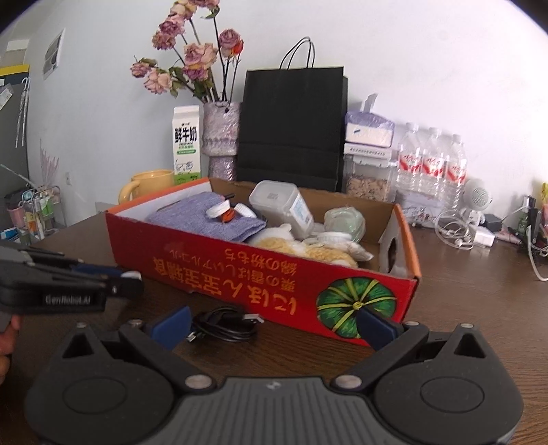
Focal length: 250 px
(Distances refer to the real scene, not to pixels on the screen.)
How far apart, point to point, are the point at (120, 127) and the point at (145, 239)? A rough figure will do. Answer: Looks like 100 centimetres.
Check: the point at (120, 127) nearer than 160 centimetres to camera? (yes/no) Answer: yes
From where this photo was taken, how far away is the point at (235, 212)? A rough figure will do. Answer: It's about 29 centimetres away.
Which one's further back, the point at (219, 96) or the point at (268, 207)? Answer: That would be the point at (219, 96).
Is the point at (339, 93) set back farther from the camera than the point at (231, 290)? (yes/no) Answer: yes
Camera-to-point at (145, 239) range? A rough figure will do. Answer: It's about 24 centimetres away.
